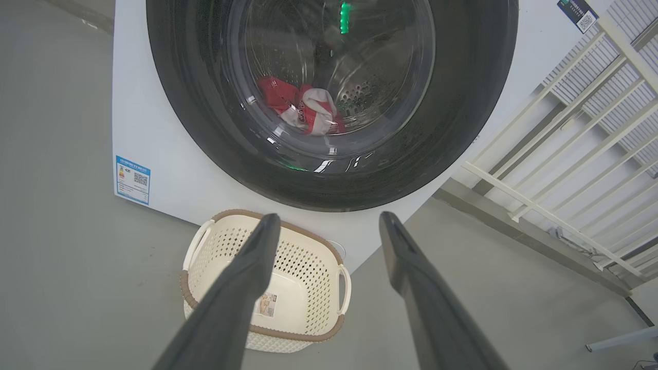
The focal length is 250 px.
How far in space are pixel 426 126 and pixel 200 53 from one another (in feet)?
1.132

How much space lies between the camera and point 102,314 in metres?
0.401

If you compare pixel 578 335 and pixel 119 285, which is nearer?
pixel 119 285

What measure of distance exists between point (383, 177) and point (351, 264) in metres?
0.305

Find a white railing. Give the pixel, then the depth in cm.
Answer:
[566, 154], 143.3 cm

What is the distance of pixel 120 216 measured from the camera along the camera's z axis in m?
0.530

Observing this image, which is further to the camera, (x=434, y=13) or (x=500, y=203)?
(x=500, y=203)

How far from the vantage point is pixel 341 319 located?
448 mm

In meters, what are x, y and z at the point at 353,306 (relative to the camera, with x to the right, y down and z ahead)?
(0.064, 0.284, 0.660)

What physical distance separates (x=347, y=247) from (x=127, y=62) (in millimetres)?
537

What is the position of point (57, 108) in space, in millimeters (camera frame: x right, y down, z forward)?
(-739, -248, 636)

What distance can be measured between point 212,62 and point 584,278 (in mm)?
2627

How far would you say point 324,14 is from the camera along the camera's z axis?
15.38 inches

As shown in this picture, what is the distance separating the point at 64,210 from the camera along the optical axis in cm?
47.9

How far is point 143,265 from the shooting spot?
1.594ft

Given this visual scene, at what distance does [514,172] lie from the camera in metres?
1.571

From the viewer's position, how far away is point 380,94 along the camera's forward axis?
17.40 inches
